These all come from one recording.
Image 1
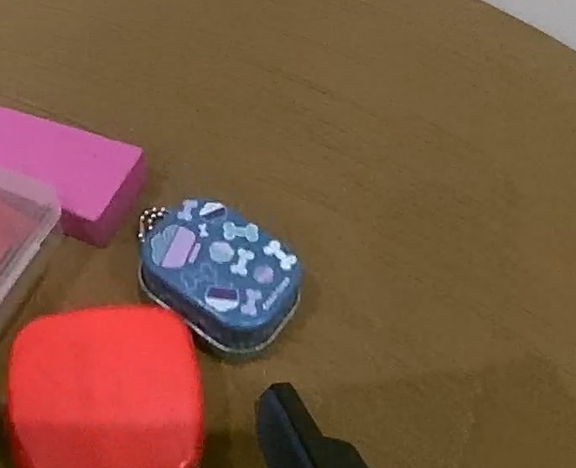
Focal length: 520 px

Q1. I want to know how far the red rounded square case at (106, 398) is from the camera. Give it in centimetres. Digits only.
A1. 10.8

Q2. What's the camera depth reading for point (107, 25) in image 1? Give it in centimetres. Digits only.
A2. 20.7

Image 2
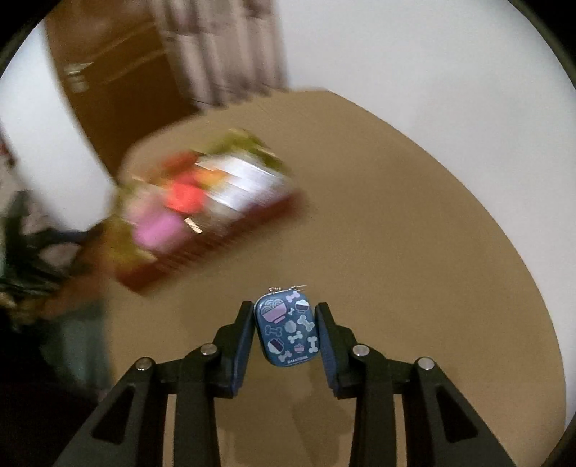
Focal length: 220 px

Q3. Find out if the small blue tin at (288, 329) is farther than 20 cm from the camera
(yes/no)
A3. No.

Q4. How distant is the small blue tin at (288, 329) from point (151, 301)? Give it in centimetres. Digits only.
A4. 19.0

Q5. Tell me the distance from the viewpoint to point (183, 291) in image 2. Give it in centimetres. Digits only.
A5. 22.4

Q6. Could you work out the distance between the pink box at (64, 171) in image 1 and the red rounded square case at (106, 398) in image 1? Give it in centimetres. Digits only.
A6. 7.5

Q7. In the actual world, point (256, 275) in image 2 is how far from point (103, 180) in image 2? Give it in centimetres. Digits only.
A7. 138.2

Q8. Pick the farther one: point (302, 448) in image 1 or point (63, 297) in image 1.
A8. point (63, 297) in image 1

